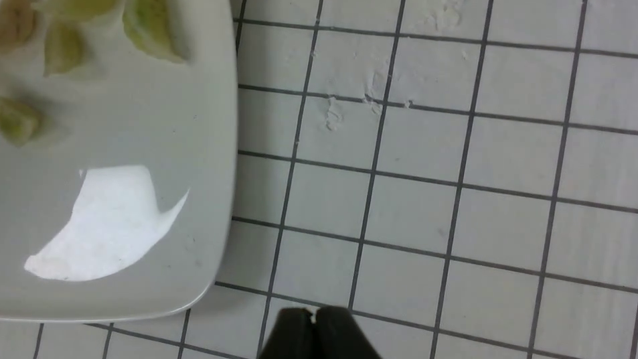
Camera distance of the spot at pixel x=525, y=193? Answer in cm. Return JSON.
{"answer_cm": 33}
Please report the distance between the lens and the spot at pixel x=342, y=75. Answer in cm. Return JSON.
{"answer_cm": 36}
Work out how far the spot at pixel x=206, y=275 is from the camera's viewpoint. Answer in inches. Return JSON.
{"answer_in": 13}
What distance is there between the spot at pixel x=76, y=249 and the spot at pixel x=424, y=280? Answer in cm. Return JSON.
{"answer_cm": 21}
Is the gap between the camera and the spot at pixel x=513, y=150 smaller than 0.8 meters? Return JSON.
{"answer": true}
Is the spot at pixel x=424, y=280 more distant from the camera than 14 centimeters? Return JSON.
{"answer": true}
